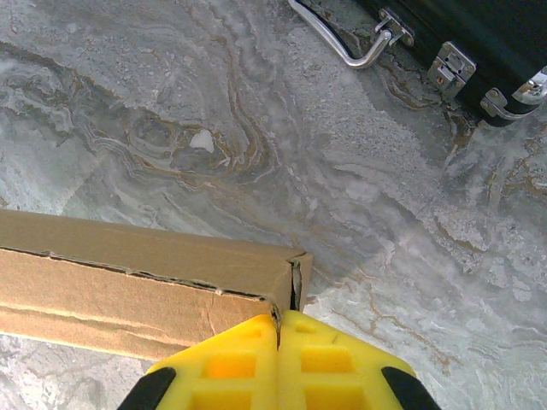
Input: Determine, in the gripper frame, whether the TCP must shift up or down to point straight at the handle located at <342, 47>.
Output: up
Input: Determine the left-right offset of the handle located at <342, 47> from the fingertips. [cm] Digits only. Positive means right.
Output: 5.3
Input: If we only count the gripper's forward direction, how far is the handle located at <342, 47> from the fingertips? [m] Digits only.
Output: 0.218
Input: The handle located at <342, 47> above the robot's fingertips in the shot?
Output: yes
